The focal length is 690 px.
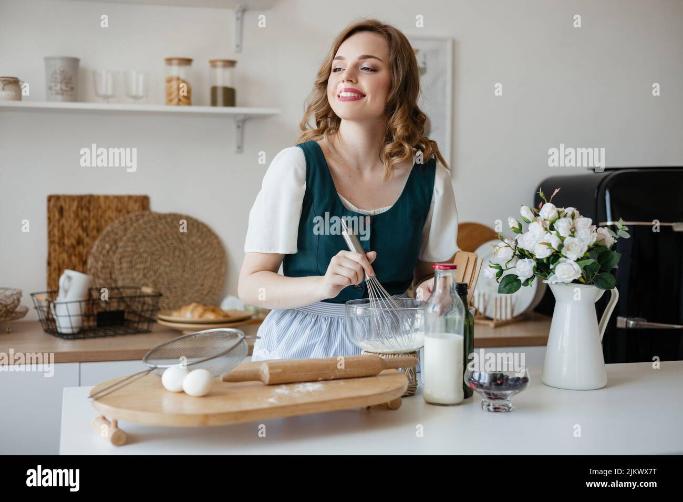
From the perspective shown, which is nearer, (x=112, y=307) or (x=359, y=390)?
(x=359, y=390)

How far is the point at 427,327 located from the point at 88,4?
1925 millimetres

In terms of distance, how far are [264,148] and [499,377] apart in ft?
5.62

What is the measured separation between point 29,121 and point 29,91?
102mm

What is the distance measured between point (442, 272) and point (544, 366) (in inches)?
14.2

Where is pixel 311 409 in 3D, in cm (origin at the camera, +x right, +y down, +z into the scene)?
(-4, 24, 103)

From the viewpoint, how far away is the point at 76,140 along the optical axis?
2.50 m

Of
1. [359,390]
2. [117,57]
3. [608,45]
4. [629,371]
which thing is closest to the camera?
[359,390]

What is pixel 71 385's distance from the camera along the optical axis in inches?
82.7

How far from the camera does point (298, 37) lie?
2646 millimetres

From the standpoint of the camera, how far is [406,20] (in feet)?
8.96

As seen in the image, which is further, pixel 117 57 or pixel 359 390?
pixel 117 57

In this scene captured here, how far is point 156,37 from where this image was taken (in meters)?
2.52

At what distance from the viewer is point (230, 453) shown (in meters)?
0.96

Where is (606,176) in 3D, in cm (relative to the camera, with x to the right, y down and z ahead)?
(94, -26, 245)

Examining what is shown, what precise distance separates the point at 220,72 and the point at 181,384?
5.49 ft

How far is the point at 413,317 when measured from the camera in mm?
1223

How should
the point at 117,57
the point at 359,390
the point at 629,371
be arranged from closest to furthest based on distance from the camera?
the point at 359,390, the point at 629,371, the point at 117,57

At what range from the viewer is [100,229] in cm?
255

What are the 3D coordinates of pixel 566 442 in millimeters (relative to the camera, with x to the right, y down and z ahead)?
(335, 285, 1030)

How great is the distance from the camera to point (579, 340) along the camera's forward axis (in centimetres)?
131

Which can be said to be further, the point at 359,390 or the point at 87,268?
the point at 87,268
